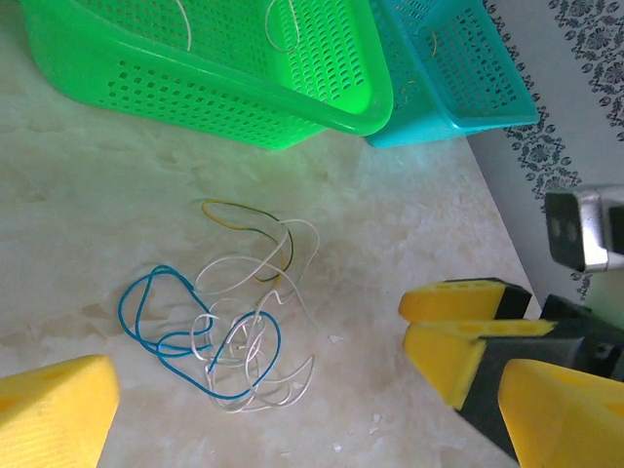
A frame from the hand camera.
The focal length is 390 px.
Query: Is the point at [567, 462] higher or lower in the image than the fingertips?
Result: lower
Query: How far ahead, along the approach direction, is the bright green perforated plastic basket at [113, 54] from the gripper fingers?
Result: 11 cm
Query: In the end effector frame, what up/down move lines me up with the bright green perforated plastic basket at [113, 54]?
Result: 7 cm up
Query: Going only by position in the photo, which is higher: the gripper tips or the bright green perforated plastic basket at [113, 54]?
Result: the bright green perforated plastic basket at [113, 54]
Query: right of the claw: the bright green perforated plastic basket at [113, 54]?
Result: nope
